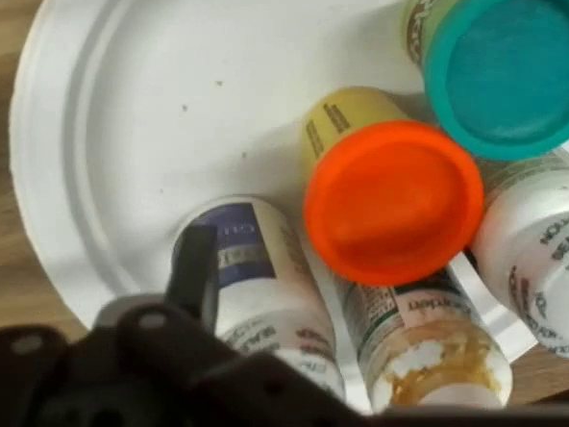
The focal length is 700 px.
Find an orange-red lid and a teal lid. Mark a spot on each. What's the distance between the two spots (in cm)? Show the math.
Orange-red lid: pixel (395, 202), depth: about 20.0 cm
Teal lid: pixel (520, 62), depth: about 19.0 cm
Gap across the image: about 5.0 cm
Depth gap = 20.0 - 19.0 = 1.0 cm
Straight-line distance = sqrt(gap across the image^2 + depth gap^2) = sqrt(5.0^2 + 1.0^2) = 5.1 cm
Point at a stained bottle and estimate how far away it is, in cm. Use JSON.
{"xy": [435, 361], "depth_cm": 19.6}
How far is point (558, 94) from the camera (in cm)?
19.4
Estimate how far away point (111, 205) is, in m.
0.233
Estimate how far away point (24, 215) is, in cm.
23.2
